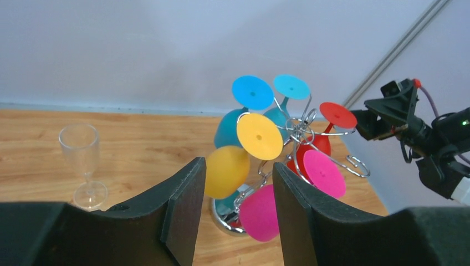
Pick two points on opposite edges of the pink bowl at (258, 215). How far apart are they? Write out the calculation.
True size ≈ 8.3 cm
Opposite edges: (254, 192), (261, 241)
Size in the image = √((261 − 254)² + (241 − 192)²) = 49 px
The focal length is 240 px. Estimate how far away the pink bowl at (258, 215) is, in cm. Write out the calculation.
Depth = focal length × true size / size in the image = 240 × 8.3 / 49 = 40.7 cm
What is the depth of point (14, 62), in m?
0.539
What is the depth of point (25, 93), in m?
0.604
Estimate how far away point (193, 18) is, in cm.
57.7
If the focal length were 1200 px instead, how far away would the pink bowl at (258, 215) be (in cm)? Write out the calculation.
Depth = focal length × true size / size in the image = 1200 × 8.3 / 49 = 203.3 cm
